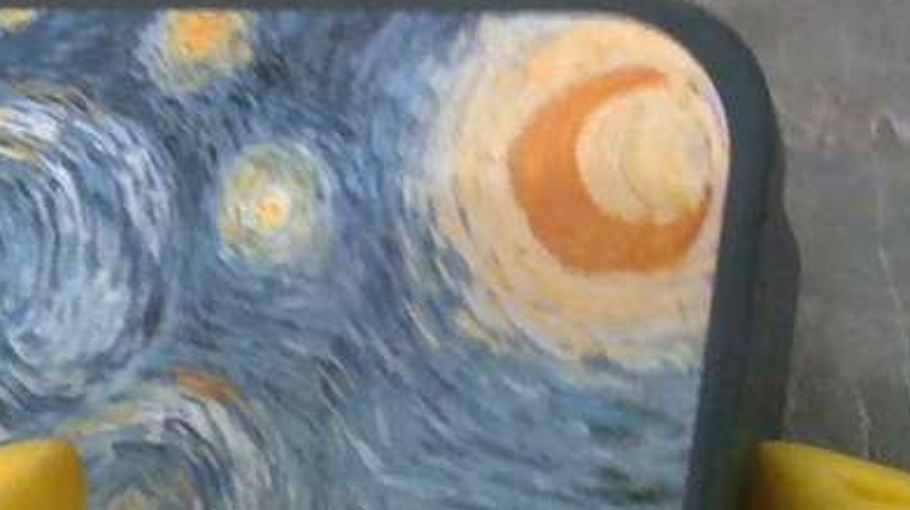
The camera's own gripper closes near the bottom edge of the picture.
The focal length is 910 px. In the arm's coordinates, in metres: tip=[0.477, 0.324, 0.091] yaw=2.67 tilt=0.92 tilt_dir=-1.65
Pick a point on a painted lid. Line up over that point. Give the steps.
Painted lid: pixel (357, 292)
Spot straight below the gripper: (415, 486)
Gap right in the picture ~ -0.001 m
Gap up in the picture ~ 0.018 m
Picture right, in the arm's axes = (cos(yaw), sin(yaw)) = (cos(2.67), sin(2.67)) = (-0.891, 0.454)
Picture up, in the arm's axes = (-sin(yaw), cos(yaw)) = (-0.454, -0.891)
Move = gap right * picture right + gap up * picture up = -0.001 * (-0.891, 0.454) + 0.018 * (-0.454, -0.891) = (-0.007, -0.016) m
New position = tip + move = (0.477, 0.324) + (-0.007, -0.016) = (0.470, 0.308) m
Length of the move = sqrt((-0.007)**2 + (-0.016)**2) = 0.017 m
Lined up before moving (within 0.02 m)? 0.017 < 0.02, so yes
